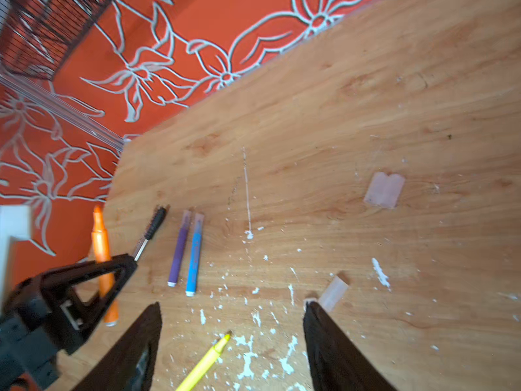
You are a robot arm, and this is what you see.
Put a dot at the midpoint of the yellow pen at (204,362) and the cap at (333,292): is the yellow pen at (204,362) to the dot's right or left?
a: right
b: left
b
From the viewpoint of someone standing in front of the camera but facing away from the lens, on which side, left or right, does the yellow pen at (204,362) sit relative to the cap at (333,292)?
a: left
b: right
a
